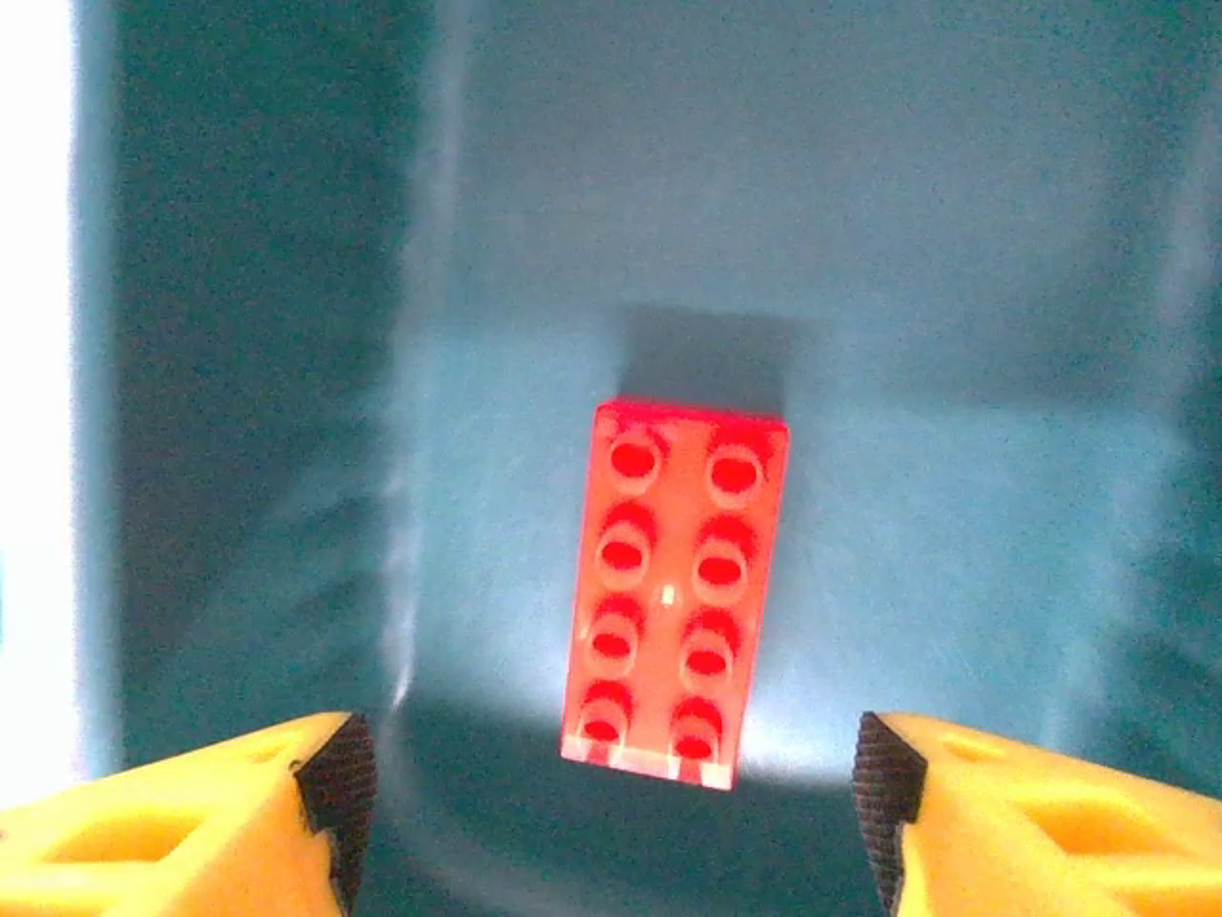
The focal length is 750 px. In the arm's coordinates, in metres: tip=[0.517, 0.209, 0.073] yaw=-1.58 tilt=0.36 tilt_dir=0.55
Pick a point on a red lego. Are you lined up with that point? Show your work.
Red lego: at (684, 478)
Where the gripper would land: (653, 649)
Error right in the image ~ 0.005 m
Error up in the image ~ 0.029 m
Image right, in the arm's axes = (cos(yaw), sin(yaw)) = (cos(-1.58), sin(-1.58)) = (-0.009, -1.000)
Image up, in the arm's axes = (-sin(yaw), cos(yaw)) = (1.000, -0.009)
Move = error right * image right + error up * image up = 0.005 * (-0.009, -1.000) + 0.029 * (1.000, -0.009) = (0.029, -0.005) m
Target = tip + move = (0.517, 0.209) + (0.029, -0.005) = (0.546, 0.204) m
Distance to move = sqrt(0.029**2 + (-0.005)**2) = 0.029 m
Lined up (within 0.02 m)? 0.029 >= 0.02, so no
